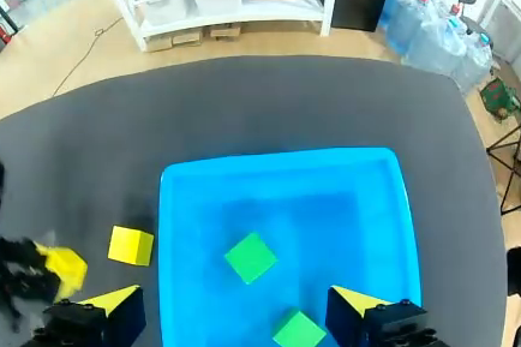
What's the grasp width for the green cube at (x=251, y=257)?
0.029 metres
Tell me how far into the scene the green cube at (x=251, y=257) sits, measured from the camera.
0.182 metres
